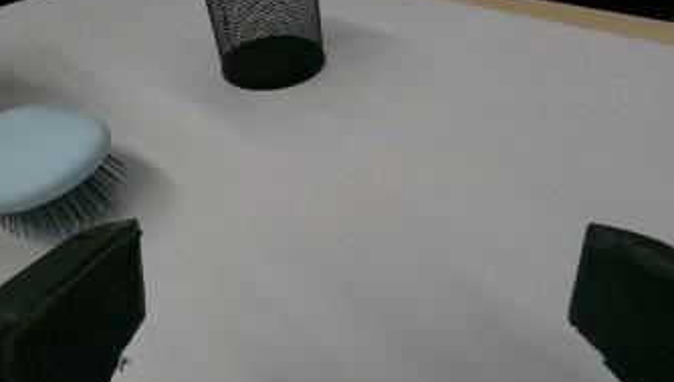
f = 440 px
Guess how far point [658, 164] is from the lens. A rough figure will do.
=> 235 millimetres
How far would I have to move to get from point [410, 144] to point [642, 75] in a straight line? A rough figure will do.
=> 169 millimetres
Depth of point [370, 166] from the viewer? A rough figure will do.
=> 251 millimetres
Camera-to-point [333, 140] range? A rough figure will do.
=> 272 millimetres
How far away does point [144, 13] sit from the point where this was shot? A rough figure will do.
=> 464 millimetres
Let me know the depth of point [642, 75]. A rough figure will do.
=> 301 millimetres
